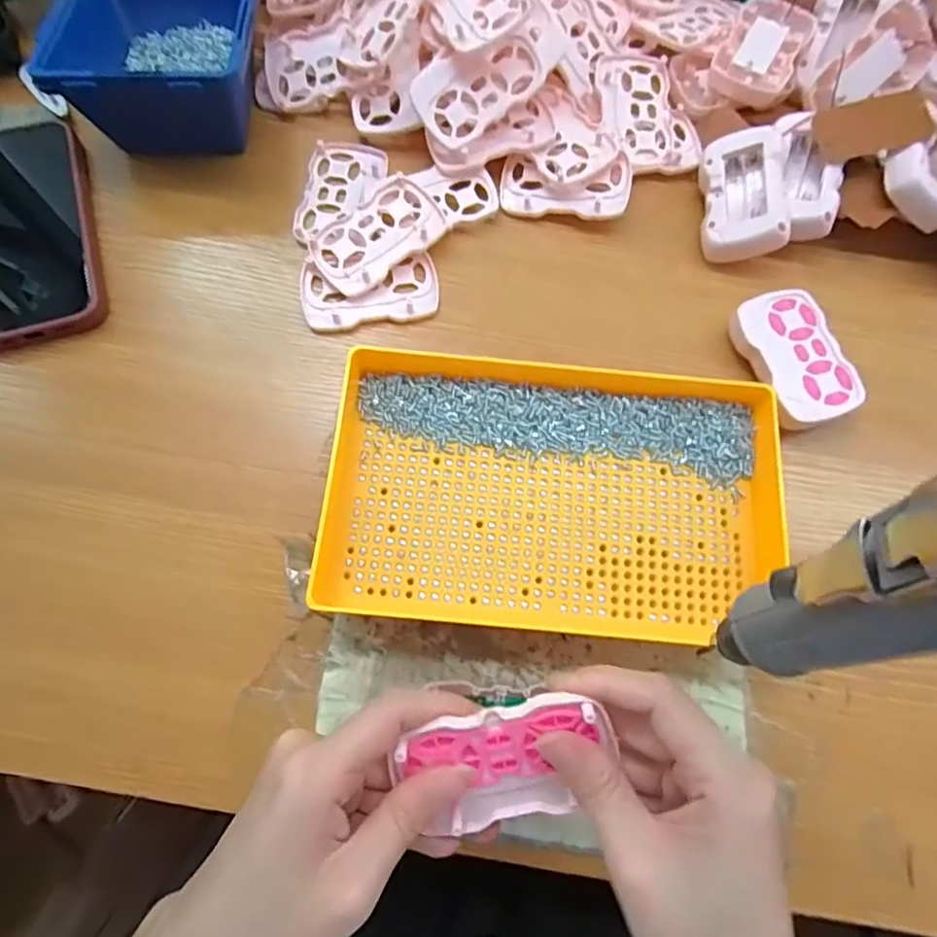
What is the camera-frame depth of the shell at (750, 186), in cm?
38.6
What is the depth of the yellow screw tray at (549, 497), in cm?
32.5
